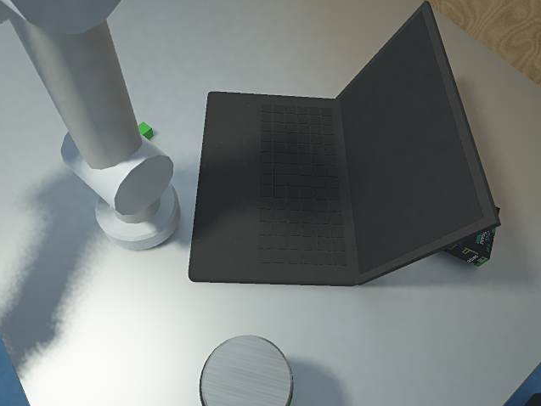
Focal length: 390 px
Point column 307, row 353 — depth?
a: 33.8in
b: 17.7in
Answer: b: 17.7in
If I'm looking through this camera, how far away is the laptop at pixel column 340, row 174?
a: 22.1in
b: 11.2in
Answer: a: 22.1in
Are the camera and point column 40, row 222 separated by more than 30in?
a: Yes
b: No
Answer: b: No
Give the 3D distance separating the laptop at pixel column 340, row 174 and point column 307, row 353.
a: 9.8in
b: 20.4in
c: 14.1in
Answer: a: 9.8in
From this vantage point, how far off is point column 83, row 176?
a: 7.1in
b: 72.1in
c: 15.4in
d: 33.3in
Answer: c: 15.4in
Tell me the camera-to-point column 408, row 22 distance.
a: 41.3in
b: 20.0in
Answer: b: 20.0in
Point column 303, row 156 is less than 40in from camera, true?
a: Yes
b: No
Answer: a: Yes
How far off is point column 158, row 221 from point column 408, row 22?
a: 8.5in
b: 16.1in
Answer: b: 16.1in
